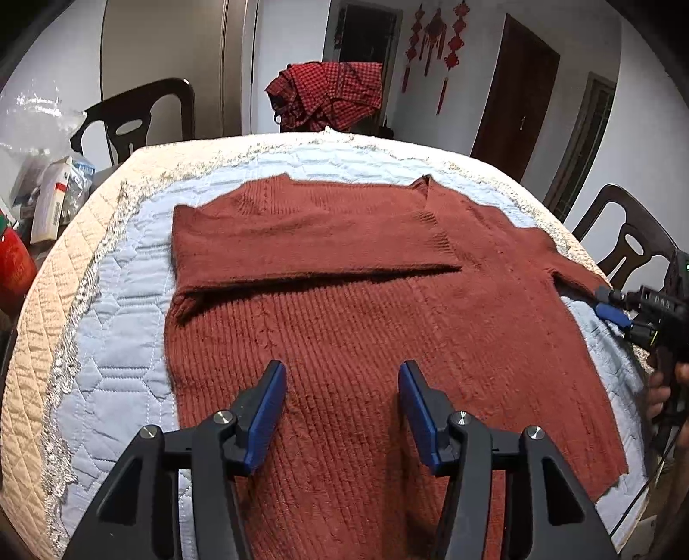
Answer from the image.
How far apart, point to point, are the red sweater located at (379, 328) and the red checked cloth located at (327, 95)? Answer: 39.0 inches.
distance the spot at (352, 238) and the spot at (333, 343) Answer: 3.6 inches.
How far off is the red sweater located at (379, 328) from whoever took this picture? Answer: 6.1 inches.
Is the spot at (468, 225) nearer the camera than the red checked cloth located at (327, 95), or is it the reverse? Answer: The spot at (468, 225).
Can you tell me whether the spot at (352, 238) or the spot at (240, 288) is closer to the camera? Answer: The spot at (240, 288).
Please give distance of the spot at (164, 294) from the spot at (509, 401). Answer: 9.3 inches.
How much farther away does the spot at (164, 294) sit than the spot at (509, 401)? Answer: 1.3 inches.
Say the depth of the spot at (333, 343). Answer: 5.6 inches.
